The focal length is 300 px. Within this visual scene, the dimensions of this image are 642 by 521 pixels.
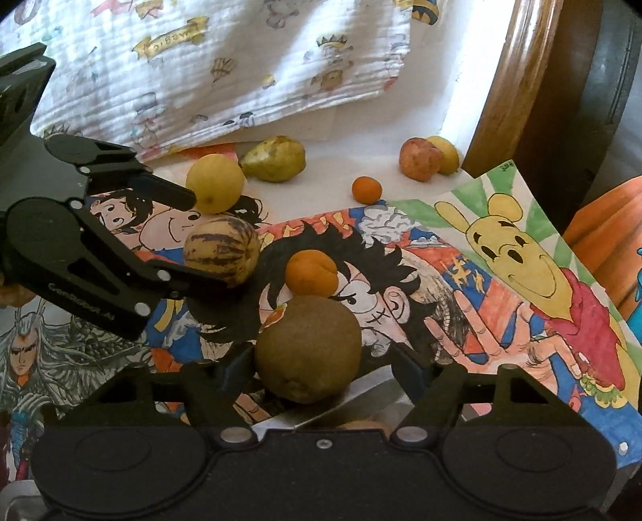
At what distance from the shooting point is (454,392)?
0.072 m

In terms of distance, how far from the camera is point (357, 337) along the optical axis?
0.139 m

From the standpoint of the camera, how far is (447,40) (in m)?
0.323

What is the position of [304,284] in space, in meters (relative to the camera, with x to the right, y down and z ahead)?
(-0.013, 0.006, 0.199)

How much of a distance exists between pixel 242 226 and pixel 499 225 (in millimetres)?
332

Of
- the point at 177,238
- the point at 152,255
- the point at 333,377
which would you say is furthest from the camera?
the point at 177,238

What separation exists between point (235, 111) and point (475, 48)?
0.392m

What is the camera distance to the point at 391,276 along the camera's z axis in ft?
0.815

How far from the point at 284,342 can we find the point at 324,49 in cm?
30.0

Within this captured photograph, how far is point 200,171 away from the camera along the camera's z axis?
23.9 cm

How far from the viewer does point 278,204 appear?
0.971ft

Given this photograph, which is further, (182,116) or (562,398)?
(182,116)

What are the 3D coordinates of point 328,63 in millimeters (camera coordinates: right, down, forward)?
(4, -233, 269)

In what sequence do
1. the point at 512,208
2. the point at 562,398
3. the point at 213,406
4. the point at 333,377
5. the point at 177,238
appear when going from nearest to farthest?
1. the point at 213,406
2. the point at 333,377
3. the point at 562,398
4. the point at 177,238
5. the point at 512,208

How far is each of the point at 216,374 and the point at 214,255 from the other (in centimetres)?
9.8

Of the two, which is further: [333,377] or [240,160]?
[240,160]

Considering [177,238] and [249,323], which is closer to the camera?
[249,323]

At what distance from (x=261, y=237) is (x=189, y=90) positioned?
167mm

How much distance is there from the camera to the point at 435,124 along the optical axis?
0.440 m

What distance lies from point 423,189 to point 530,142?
8.68 inches

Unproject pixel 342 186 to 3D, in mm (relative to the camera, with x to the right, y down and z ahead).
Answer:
(21, -107, 346)

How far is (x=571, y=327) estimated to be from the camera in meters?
0.235

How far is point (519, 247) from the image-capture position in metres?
0.325
